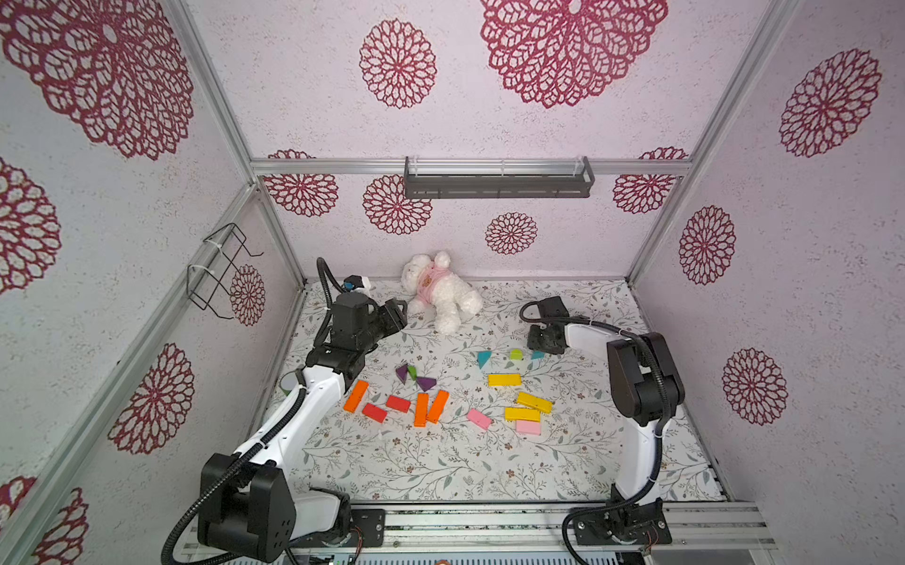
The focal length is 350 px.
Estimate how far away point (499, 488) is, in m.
0.809
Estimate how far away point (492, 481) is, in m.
0.820
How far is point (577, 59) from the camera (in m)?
0.773
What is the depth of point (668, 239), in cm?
109.3
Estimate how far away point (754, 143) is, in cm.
77.9
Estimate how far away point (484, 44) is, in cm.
75.2
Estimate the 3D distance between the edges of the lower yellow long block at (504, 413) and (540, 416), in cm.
9.3
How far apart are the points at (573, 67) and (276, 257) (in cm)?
99.5
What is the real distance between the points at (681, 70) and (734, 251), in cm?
43.5
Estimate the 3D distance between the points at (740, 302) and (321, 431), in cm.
106.7
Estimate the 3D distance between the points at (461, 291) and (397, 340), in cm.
24.8
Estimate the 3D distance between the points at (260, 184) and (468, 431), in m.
0.877
